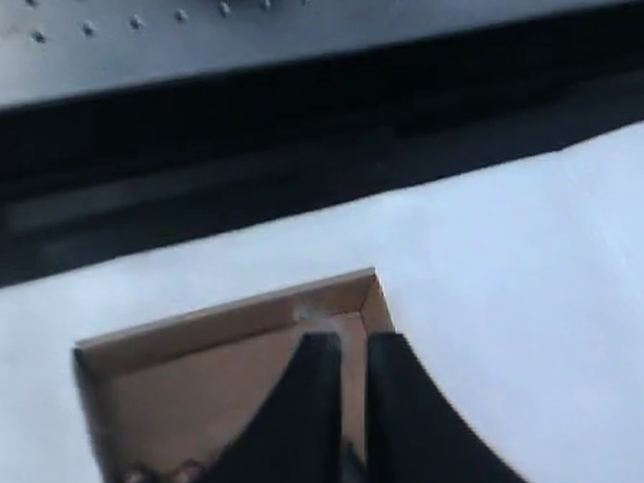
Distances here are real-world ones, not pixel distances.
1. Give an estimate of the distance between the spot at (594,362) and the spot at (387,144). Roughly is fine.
18 centimetres
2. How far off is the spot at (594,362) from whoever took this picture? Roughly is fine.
41 centimetres
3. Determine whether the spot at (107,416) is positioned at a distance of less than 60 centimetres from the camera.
yes
